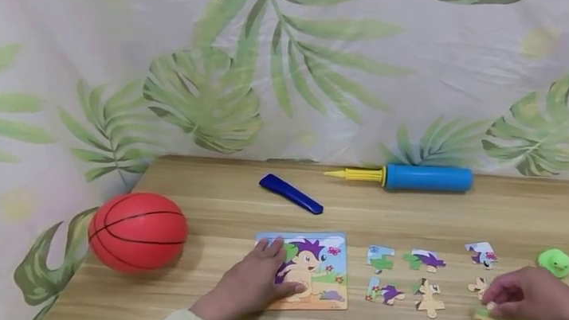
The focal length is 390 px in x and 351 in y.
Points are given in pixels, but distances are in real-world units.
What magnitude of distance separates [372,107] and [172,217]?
14.95 inches

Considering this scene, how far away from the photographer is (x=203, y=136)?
755 mm

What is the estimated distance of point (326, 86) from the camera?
66.4 centimetres

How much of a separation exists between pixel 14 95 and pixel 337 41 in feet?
1.49

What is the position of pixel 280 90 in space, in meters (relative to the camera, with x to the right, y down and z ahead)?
(-0.004, -0.126, 0.656)

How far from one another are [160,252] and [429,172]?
0.47 meters

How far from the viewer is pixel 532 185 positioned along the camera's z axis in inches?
26.96

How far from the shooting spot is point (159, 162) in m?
0.82

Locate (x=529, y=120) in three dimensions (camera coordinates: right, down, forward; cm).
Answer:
(42.7, -7.9, 63.1)

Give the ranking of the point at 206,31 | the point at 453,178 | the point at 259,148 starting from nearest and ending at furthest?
the point at 206,31, the point at 453,178, the point at 259,148

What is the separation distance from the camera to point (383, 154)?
0.73 metres

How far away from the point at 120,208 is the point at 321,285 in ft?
1.00

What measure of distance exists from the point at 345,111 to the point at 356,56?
12.1cm

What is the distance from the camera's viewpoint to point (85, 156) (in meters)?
0.70

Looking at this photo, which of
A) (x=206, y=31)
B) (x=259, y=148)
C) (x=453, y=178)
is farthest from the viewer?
(x=259, y=148)

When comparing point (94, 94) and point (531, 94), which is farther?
point (94, 94)

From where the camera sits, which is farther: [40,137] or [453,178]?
[453,178]

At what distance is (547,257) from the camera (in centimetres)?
54.1

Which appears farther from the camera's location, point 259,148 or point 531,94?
point 259,148

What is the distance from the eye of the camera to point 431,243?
608 millimetres

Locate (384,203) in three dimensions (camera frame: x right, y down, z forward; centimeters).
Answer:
(18.2, 8.7, 68.6)

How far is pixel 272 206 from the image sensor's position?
2.288 feet

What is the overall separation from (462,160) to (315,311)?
1.387 ft
